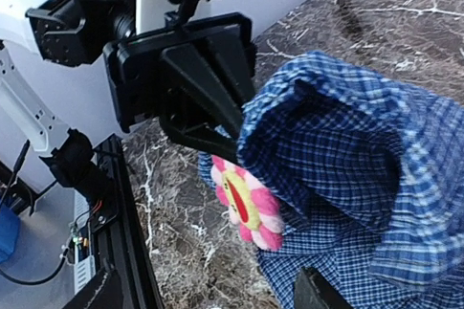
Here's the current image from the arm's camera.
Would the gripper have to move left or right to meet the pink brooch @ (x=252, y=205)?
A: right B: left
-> A: right
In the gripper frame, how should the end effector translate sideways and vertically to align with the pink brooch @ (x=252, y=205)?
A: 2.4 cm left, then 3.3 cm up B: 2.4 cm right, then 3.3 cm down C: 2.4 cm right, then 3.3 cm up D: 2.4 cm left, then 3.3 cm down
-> B: 2.4 cm right, then 3.3 cm down
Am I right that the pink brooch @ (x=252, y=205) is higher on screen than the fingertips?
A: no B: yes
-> B: yes
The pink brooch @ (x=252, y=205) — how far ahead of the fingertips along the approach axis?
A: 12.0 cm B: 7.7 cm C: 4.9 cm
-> B: 7.7 cm
